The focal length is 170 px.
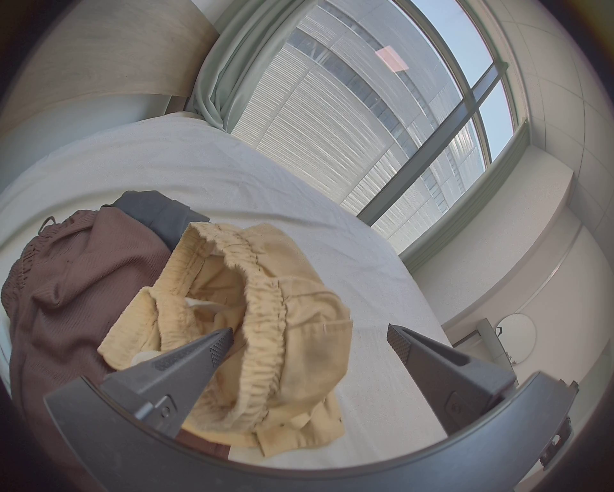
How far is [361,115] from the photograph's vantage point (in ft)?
3.14

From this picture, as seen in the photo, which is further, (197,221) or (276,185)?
(276,185)

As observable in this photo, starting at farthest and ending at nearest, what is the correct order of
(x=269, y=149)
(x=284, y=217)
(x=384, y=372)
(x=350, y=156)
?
(x=350, y=156)
(x=269, y=149)
(x=284, y=217)
(x=384, y=372)

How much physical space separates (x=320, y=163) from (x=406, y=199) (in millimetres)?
887

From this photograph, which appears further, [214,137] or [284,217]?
[214,137]

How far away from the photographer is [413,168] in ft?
3.91

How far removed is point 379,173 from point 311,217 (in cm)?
101.3

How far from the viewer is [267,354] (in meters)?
0.08

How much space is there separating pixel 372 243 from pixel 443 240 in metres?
1.33

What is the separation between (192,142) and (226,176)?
0.23 meters

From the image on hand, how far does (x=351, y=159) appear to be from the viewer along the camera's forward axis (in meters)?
1.18

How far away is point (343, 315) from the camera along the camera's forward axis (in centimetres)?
13.3

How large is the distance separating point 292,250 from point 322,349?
0.10 meters

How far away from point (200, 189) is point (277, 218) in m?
0.22

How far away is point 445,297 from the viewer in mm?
1507

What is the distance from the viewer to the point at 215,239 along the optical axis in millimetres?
139

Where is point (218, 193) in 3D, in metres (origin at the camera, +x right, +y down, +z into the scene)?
(-0.214, -0.130, 0.369)

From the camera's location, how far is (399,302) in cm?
65.1

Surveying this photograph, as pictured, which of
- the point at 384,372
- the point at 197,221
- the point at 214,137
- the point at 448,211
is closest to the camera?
the point at 197,221

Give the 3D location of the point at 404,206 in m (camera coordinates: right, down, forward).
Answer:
(0.960, -0.392, 1.446)

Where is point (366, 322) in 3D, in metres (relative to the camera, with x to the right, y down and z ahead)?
(0.159, 0.200, 0.397)

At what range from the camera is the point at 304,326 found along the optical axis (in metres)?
0.11

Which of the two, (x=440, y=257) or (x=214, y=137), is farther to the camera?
(x=440, y=257)
